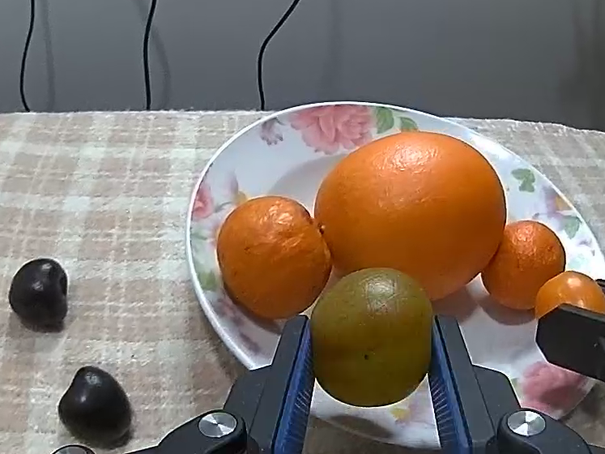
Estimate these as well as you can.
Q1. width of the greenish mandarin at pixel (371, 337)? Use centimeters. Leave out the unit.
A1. 2.8

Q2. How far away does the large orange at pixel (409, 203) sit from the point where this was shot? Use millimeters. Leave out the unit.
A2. 164

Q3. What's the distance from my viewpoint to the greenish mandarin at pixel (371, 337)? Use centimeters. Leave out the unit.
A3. 10.6

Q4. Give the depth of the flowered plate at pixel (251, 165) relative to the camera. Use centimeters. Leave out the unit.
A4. 20.8

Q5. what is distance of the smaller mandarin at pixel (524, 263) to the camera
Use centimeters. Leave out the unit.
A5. 18.7

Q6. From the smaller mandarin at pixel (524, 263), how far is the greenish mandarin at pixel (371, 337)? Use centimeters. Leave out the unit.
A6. 10.0

